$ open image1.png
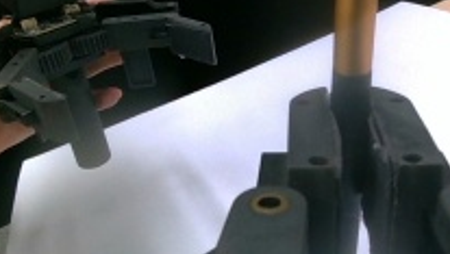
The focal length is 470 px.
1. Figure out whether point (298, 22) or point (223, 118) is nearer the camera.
point (223, 118)
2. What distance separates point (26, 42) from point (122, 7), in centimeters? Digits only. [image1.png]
6.4
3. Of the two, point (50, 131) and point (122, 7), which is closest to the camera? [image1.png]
point (50, 131)
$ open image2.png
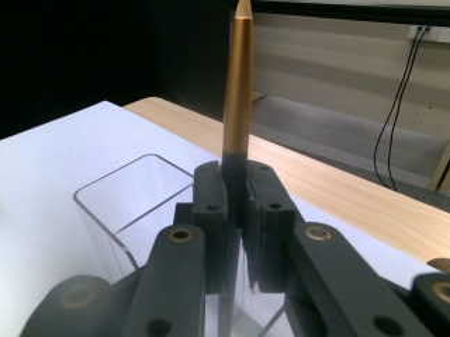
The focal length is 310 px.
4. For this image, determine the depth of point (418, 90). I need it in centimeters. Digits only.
118.7
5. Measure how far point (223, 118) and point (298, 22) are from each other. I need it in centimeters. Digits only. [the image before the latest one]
69.6
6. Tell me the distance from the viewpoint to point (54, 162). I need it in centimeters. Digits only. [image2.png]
38.2
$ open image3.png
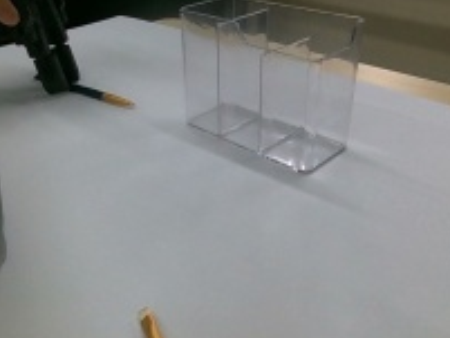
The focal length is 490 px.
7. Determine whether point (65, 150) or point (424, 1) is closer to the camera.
point (65, 150)
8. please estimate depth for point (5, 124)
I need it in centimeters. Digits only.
42.4
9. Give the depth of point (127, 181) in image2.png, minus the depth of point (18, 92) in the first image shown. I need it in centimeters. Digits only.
-4.1
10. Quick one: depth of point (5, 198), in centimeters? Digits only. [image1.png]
146.4
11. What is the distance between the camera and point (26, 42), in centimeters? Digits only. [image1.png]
28.8
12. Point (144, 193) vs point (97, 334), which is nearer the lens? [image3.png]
point (97, 334)
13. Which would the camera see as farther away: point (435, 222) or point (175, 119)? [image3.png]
point (175, 119)
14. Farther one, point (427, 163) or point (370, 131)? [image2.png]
point (370, 131)
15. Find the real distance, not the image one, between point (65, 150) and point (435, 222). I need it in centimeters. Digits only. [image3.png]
27.0
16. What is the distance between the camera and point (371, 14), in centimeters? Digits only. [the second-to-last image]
83.9
